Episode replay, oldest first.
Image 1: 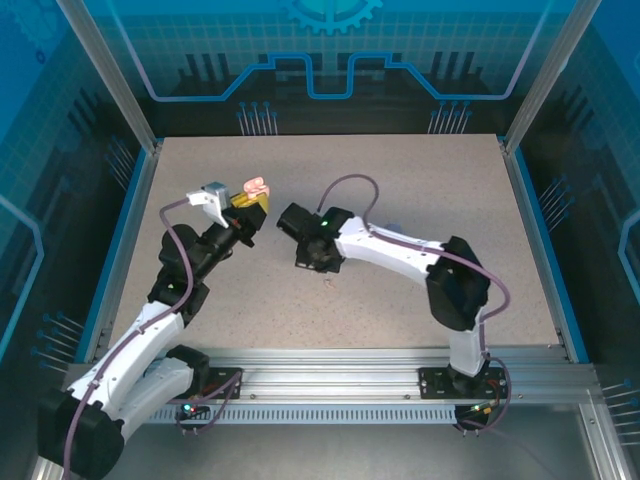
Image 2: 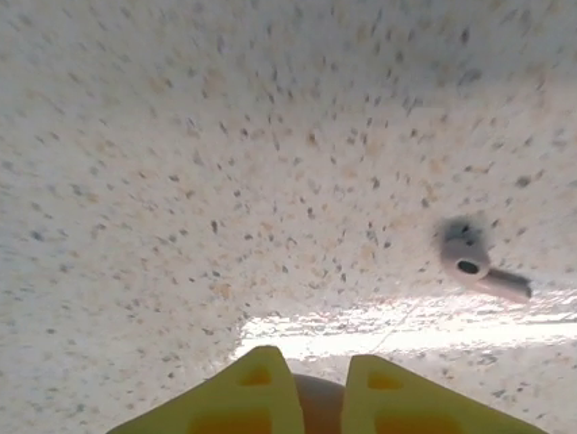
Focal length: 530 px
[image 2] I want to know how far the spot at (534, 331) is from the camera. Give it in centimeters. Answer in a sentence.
It's about 17cm away.
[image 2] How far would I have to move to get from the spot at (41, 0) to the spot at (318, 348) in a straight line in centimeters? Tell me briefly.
16cm
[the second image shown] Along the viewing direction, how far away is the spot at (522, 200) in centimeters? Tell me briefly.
Approximately 16cm.
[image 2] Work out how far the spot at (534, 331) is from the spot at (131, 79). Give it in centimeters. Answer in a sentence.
They're about 16cm apart.
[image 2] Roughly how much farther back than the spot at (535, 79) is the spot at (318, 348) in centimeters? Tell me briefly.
Around 4cm, I think.
